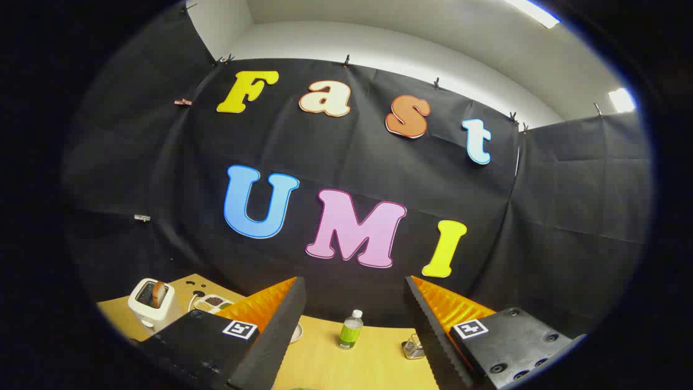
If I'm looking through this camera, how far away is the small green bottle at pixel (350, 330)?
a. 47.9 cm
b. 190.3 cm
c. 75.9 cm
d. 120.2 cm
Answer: a. 47.9 cm
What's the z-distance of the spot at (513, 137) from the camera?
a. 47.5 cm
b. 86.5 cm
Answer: b. 86.5 cm
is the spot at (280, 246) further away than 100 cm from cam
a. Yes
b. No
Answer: b. No
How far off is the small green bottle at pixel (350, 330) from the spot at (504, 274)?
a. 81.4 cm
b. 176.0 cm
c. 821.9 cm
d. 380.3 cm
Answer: a. 81.4 cm
